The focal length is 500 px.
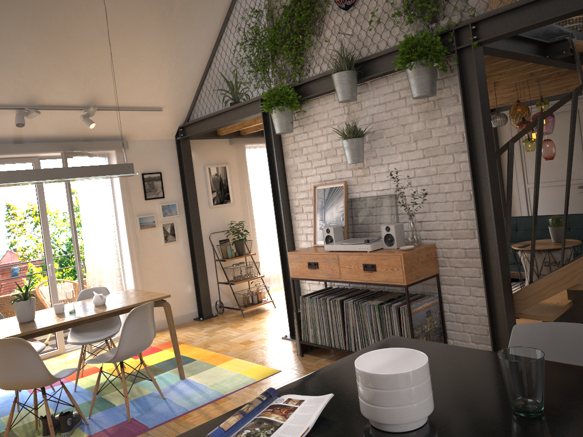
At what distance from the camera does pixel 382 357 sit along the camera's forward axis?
134 cm

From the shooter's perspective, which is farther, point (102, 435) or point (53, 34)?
point (53, 34)

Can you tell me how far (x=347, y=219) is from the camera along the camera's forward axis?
15.1ft

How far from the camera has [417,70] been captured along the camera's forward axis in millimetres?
3588

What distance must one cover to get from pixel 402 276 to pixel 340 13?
2.34m

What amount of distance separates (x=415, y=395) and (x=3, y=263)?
5430 millimetres

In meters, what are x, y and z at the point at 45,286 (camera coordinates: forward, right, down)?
(5.67, -2.77, 1.01)

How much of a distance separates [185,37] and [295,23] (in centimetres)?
141

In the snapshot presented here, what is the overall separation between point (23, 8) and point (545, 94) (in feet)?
21.6

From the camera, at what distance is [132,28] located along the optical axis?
5.08 metres

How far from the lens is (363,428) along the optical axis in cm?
122

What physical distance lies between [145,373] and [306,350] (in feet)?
4.89

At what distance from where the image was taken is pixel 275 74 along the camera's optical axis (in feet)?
16.8

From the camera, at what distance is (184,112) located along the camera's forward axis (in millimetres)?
6344

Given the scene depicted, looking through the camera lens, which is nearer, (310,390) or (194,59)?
(310,390)

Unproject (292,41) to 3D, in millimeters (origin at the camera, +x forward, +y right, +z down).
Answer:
(4859, 14, -1502)

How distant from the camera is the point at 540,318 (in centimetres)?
353

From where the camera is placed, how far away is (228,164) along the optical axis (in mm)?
7124

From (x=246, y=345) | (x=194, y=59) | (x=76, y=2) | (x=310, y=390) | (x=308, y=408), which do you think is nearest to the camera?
(x=308, y=408)

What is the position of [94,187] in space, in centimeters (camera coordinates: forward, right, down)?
(584, -229, -11)

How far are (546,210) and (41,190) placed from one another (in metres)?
7.13

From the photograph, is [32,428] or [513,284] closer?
[32,428]

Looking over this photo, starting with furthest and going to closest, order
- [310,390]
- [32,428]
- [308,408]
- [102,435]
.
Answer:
1. [32,428]
2. [102,435]
3. [310,390]
4. [308,408]
